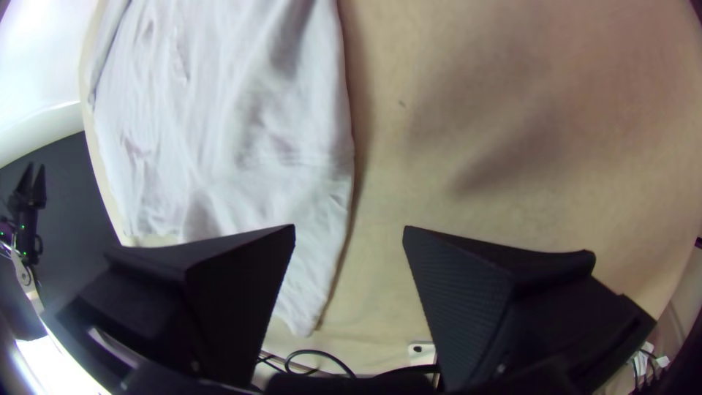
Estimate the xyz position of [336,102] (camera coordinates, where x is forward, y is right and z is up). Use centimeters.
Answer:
(12.7, -0.7, 3.4)

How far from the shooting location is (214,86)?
0.156 m

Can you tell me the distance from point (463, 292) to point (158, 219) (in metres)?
0.374

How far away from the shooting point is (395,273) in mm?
148

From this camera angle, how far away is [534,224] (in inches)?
4.17

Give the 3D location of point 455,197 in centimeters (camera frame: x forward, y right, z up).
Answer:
(11.9, 5.4, -1.6)

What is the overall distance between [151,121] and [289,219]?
204 mm

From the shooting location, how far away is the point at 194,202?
0.209 m

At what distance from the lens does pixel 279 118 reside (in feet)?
0.469

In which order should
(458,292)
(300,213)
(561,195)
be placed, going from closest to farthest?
(458,292)
(561,195)
(300,213)

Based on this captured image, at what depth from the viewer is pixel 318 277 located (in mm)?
172

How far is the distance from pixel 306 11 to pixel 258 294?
13.6 centimetres

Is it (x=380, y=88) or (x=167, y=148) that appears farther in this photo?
(x=167, y=148)

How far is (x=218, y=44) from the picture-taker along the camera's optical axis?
144mm

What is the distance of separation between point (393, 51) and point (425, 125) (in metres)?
0.038

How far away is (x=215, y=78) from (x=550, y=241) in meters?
0.240

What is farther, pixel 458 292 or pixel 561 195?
pixel 561 195

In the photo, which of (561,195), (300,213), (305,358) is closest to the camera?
(561,195)

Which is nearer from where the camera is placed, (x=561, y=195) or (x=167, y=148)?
(x=561, y=195)

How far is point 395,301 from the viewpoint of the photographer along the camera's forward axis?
0.156 metres

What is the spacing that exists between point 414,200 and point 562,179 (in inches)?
3.24

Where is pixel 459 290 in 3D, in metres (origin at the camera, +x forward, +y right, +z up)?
(0.066, 0.034, -0.038)

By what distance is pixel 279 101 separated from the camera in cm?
13.9
